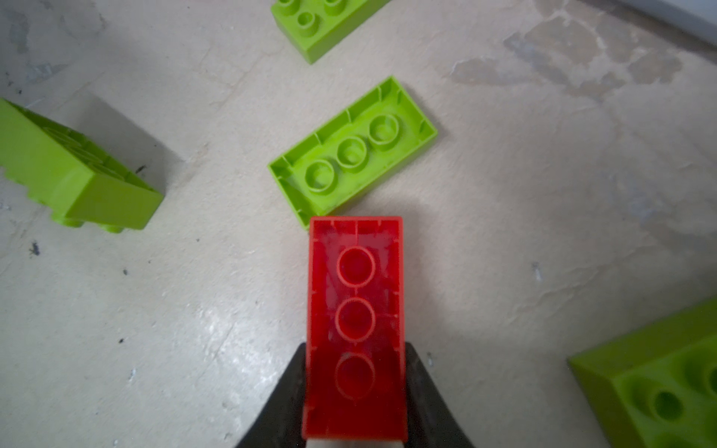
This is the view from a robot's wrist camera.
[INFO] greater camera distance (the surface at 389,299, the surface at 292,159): The surface at 292,159.
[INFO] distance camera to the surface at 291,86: 0.127 m.
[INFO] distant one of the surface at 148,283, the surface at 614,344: The surface at 148,283.
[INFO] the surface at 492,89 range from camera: 0.114 m.
